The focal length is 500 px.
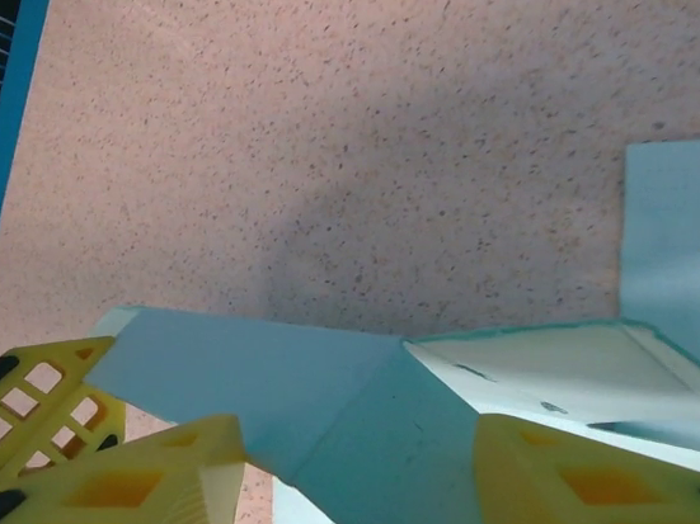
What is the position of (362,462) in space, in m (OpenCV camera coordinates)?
(0.002, 0.038, 0.095)

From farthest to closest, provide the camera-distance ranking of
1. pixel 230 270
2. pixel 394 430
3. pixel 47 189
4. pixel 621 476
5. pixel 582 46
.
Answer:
1. pixel 47 189
2. pixel 230 270
3. pixel 582 46
4. pixel 394 430
5. pixel 621 476

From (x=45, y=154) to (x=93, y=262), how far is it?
0.514 ft

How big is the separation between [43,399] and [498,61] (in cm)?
26.4

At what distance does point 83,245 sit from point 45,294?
70 millimetres

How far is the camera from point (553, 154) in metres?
0.251

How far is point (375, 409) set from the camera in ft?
0.338

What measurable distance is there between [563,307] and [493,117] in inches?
4.25

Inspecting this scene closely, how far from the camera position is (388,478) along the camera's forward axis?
92 millimetres

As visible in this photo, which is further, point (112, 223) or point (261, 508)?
point (112, 223)

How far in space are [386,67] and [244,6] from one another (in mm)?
150

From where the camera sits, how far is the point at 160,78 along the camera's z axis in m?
0.423

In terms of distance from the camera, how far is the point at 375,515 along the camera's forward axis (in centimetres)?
8.7

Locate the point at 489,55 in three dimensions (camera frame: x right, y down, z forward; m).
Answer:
(0.078, -0.115, 0.274)

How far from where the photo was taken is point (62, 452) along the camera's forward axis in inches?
6.44

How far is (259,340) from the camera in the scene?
0.140 m

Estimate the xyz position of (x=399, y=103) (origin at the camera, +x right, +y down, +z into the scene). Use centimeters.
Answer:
(3.0, -9.6, 30.0)

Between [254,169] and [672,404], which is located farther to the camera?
[254,169]

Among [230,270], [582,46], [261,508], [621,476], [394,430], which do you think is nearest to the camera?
[621,476]

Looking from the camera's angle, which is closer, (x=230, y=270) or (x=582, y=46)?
(x=582, y=46)

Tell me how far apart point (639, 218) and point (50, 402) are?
9.78 inches

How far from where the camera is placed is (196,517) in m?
0.070

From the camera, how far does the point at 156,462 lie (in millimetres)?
72
